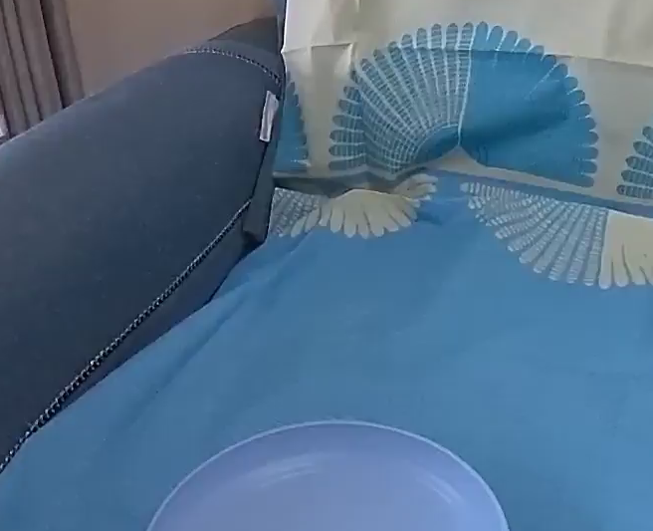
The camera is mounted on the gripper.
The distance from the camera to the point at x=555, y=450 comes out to 42.0 centimeters.
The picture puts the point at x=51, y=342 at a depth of 47.3 centimeters.
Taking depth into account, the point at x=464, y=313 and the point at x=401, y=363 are 7.2 centimeters apart.
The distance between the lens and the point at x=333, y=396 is 49.1 centimeters.
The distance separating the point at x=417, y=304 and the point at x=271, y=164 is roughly 24.9 centimeters.
